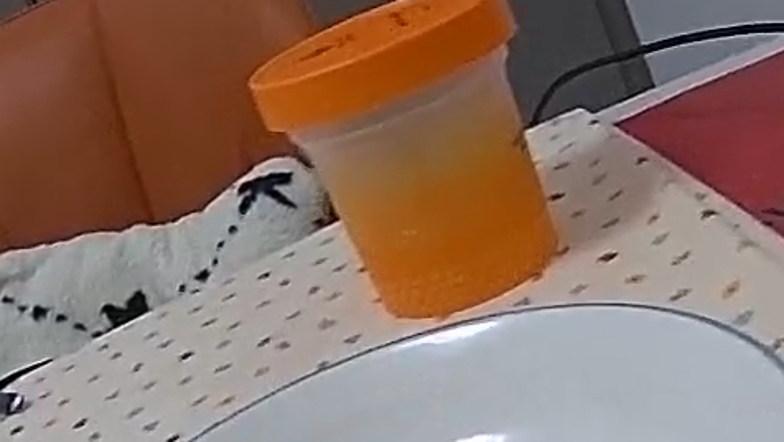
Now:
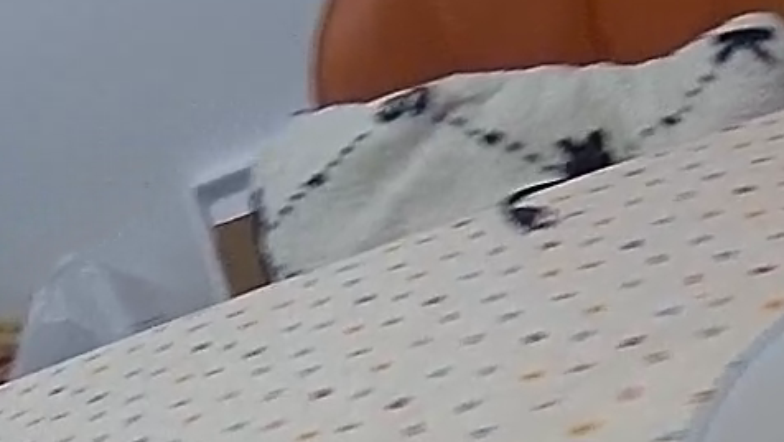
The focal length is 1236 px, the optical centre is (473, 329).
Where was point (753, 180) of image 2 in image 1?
[193, 346]
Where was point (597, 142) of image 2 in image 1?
[138, 304]
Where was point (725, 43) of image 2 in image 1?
[247, 193]
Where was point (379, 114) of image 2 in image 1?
out of view
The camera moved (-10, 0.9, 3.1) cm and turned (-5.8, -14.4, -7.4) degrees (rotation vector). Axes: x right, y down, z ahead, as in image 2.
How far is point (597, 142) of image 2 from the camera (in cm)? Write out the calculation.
Same point in image 1: (138, 304)
Lens distortion: too large to triangulate
Depth ≈ 90.0 cm
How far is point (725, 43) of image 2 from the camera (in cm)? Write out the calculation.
Same point in image 1: (247, 193)
Lens distortion: too large to triangulate
Depth ≈ 85.3 cm
